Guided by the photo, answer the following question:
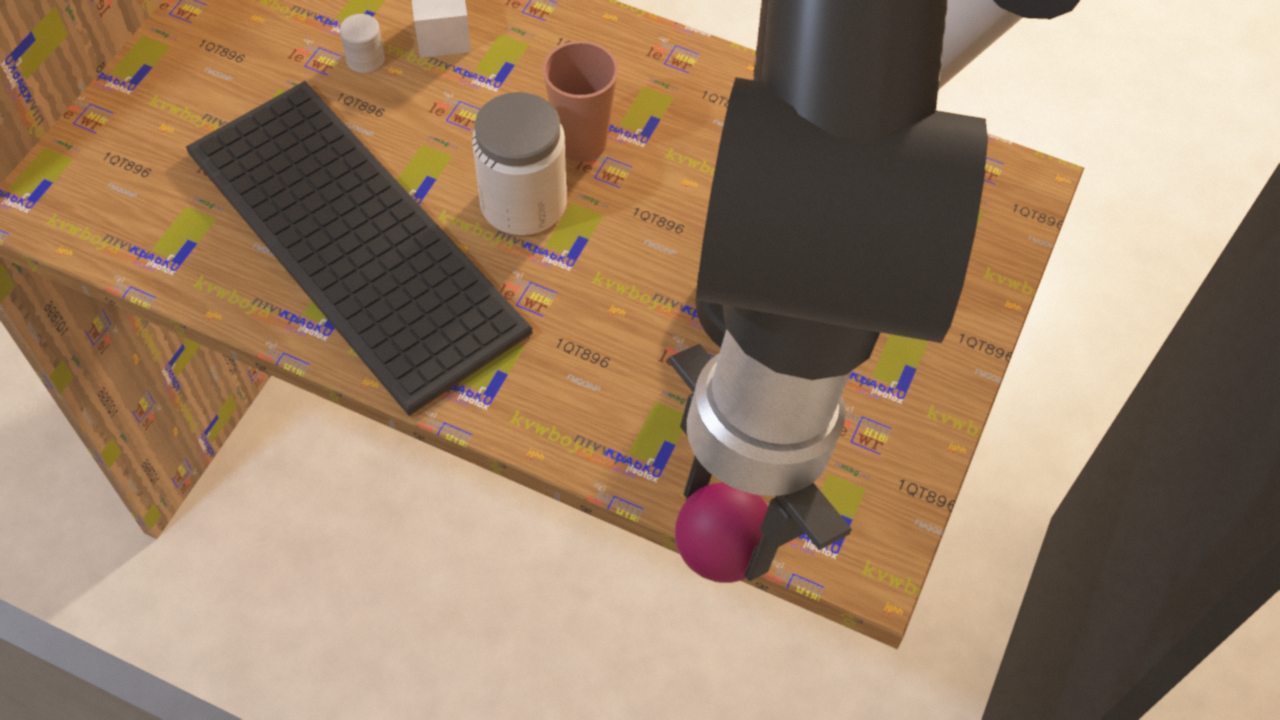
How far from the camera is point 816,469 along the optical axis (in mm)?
708

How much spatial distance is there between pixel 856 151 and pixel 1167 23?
202.2cm

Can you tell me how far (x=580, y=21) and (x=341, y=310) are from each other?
409 mm

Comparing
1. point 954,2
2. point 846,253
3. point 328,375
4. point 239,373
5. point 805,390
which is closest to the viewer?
point 846,253

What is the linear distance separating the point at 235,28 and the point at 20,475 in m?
0.804

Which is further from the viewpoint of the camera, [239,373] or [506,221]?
[239,373]

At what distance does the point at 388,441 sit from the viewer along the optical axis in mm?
1935

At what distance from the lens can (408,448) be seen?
6.331ft

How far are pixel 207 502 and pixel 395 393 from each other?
80.1 cm

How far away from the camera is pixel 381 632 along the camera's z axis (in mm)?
1796

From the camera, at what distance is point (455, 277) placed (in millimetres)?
1245

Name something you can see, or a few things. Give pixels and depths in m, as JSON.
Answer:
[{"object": "keyboard", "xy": [360, 246], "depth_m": 1.264}, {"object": "jar", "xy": [520, 163], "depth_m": 1.202}]

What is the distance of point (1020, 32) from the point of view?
2.348 metres

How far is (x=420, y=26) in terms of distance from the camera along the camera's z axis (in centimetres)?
136.2

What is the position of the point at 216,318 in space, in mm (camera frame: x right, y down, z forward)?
(-368, -36, 1238)

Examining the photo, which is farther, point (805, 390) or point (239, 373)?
point (239, 373)

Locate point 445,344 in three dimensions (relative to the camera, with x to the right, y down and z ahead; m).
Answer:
(-0.165, -0.013, 1.210)

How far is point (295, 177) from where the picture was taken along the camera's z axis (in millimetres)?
1298
